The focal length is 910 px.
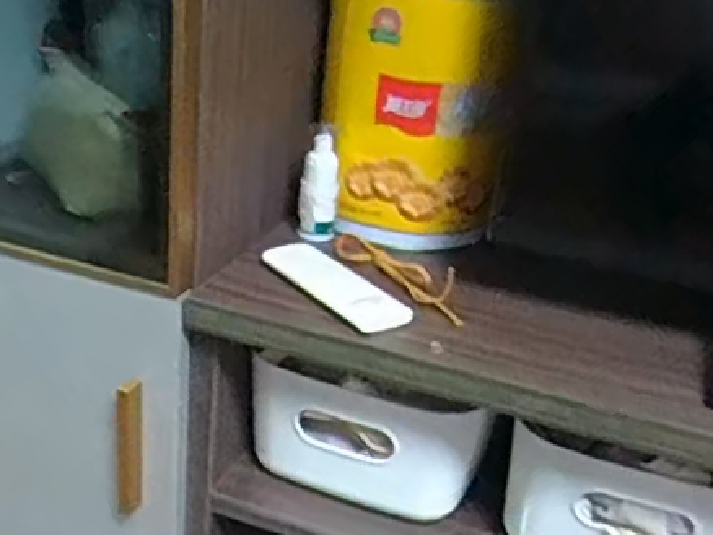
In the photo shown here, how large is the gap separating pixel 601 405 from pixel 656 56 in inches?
9.64

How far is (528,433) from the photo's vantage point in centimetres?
68.1

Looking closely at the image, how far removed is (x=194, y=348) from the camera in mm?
692

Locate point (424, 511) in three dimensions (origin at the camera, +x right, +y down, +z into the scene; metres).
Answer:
(0.055, 0.199, 0.736)

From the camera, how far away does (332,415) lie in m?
0.72

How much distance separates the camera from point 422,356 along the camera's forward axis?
629 mm

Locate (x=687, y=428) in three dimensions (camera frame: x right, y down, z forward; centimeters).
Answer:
(21.3, 10.4, 58.4)

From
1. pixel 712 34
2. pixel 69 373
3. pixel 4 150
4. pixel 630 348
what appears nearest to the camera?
pixel 712 34

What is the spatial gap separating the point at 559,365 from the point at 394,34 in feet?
0.95

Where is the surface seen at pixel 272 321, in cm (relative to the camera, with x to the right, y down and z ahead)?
(-6.0, 3.8, 64.6)

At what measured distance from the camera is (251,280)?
0.70 m

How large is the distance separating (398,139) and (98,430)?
34.8 cm

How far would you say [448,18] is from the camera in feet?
2.35

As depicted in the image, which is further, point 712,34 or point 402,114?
point 402,114

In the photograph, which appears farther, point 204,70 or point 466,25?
point 466,25

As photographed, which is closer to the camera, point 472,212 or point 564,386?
point 564,386

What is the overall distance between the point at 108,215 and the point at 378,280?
0.756ft

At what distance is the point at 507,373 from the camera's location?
62.3cm

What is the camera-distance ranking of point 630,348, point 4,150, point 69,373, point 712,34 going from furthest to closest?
point 4,150 > point 69,373 > point 630,348 > point 712,34

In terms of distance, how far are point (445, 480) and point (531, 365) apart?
0.14 meters

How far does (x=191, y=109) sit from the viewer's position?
0.63m

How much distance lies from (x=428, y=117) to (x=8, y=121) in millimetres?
382

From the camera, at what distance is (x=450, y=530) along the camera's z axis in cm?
74.4
